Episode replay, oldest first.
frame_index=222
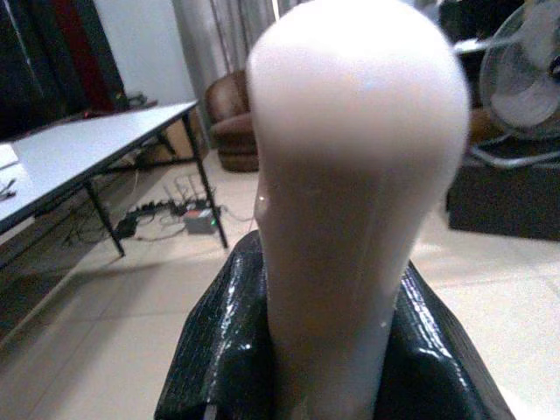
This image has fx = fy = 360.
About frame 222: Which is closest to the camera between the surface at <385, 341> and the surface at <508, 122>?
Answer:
surface at <385, 341>
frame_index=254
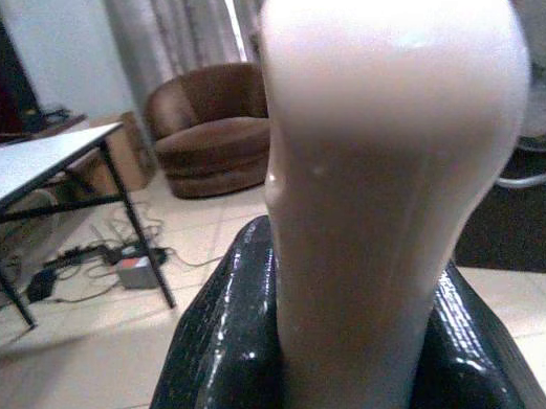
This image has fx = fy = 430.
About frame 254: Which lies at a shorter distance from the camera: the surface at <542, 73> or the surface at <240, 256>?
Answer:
surface at <240, 256>
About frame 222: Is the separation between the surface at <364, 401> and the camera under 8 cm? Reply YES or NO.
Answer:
YES
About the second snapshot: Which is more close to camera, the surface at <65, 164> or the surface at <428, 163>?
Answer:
surface at <428, 163>
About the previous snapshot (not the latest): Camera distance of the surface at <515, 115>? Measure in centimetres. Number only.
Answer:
108.4
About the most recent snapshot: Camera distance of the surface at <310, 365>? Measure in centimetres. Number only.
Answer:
6.1
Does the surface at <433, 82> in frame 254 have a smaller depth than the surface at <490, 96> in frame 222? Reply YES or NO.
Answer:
YES
